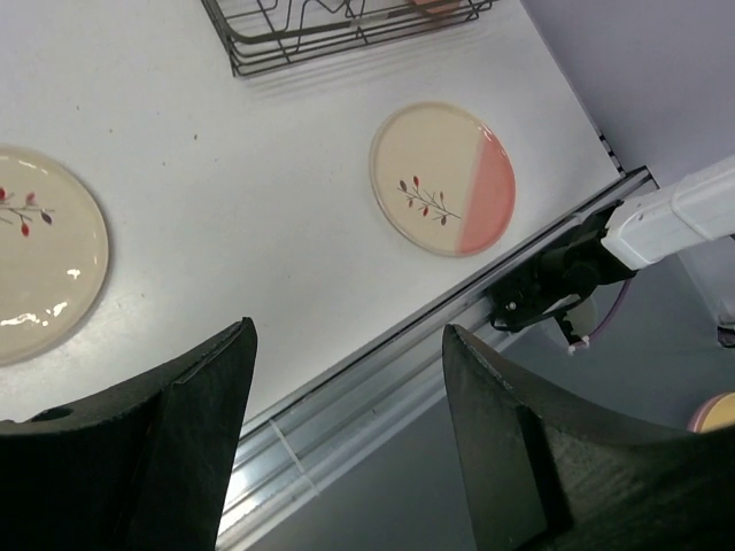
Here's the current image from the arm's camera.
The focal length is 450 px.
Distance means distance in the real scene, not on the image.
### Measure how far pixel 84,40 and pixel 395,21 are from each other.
They're about 38 cm apart.

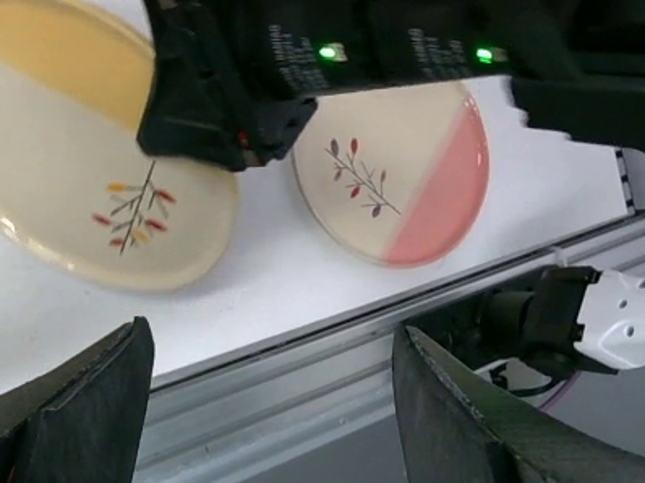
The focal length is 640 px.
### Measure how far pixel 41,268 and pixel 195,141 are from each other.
They're about 20 cm apart.

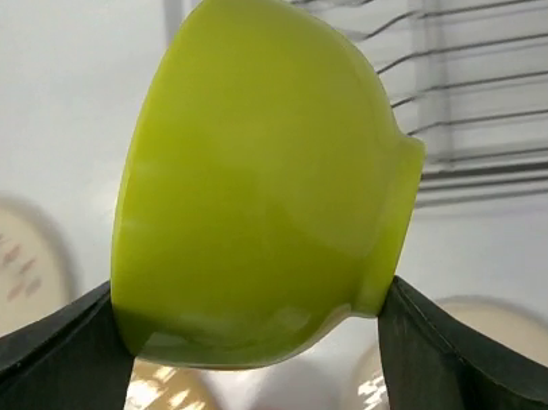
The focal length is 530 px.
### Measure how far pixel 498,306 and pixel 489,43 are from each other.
They're about 22 cm apart.

